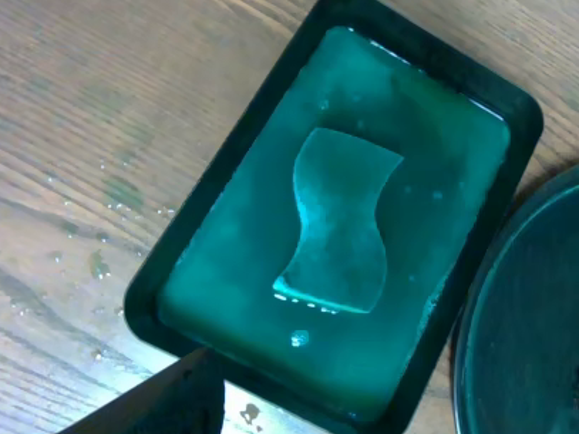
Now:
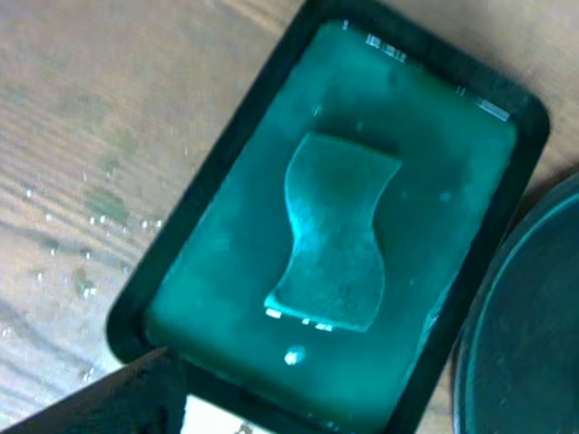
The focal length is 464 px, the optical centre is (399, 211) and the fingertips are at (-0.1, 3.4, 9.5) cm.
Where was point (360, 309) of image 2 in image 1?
[364, 293]
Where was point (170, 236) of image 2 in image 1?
[183, 223]
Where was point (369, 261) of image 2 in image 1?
[372, 248]
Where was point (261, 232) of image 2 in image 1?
[269, 221]
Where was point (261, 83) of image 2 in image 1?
[272, 81]
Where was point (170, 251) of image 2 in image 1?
[182, 237]
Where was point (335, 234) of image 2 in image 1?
[340, 223]
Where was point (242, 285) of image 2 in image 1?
[251, 270]
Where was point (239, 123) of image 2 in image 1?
[251, 117]
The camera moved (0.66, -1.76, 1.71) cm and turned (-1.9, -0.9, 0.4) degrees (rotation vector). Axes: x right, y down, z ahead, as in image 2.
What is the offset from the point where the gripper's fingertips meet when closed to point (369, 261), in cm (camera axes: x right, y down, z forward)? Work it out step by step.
In image 1: (372, 248)
Lens distortion: small
Corrected for the turn = (372, 248) rotated by (1.9, 0.9, -0.4) degrees = (380, 233)
Disparity in y = 233 - 261 = -28 px
Pixels from centre = 233 - 211 = 22 px
Depth = (focal length * move down - pixels from centre * move ahead) / disparity = (464 * (-1.76) - 22 * 1.71) / (-28) = (-816.64 - 37.62) / (-28) = -854.26 / (-28) = 30.5 cm
Right of the camera = (x - centre x) * depth / focal length = (369 - 399) * 30.5 / 464 = -2.0 cm
Down from the camera = (y - centre y) * depth / focal length = (261 - 211) * 30.5 / 464 = 3.3 cm
From the fingertips = (right, down, depth) - fingertips = (-2.0, 3.3, 30.5) - (-0.1, 3.4, 9.5) = (-1.9, -0.1, 21.0) cm
Between the fingers? no
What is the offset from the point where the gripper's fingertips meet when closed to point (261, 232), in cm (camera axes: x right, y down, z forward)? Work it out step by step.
In image 1: (269, 221)
Lens distortion: small
Corrected for the turn = (269, 221) rotated by (1.9, 0.9, -0.4) degrees = (277, 206)
Disparity in y = 206 - 232 = -26 px
Pixels from centre = 206 - 211 = -5 px
Depth = (focal length * move down - pixels from centre * move ahead) / disparity = (464 * (-1.76) - (-5) * 1.71) / (-26) = (-816.64 - (-8.55)) / (-26) = -808.09 / (-26) = 31.1 cm
Right of the camera = (x - centre x) * depth / focal length = (261 - 399) * 31.1 / 464 = -9.2 cm
Down from the camera = (y - centre y) * depth / focal length = (232 - 211) * 31.1 / 464 = 1.4 cm
From the fingertips = (right, down, depth) - fingertips = (-9.2, 1.4, 31.1) - (-0.1, 3.4, 9.5) = (-9.1, -2.0, 21.6) cm
Between the fingers? no
